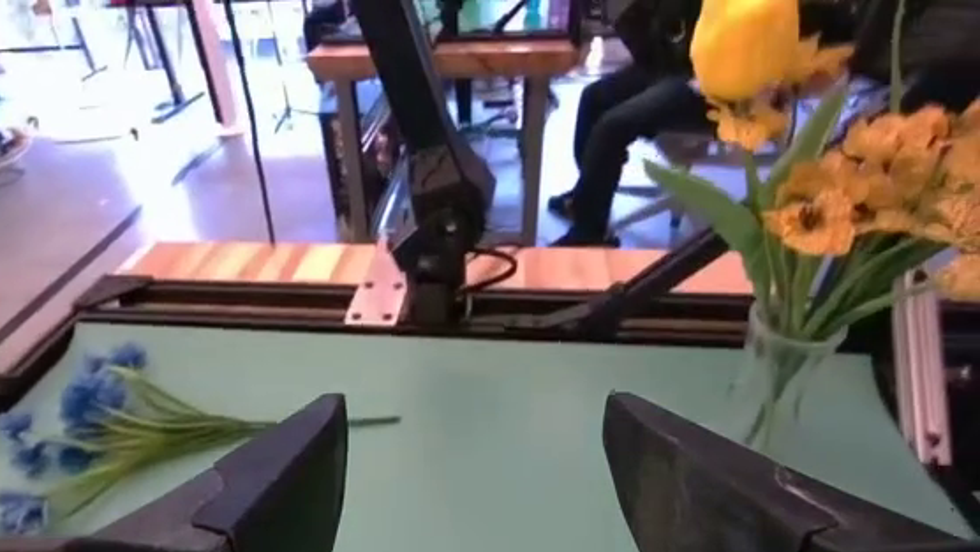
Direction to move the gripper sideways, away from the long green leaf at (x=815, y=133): left.
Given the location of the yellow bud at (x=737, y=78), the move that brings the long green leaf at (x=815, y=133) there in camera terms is 4 cm left, 1 cm up and 2 cm back.
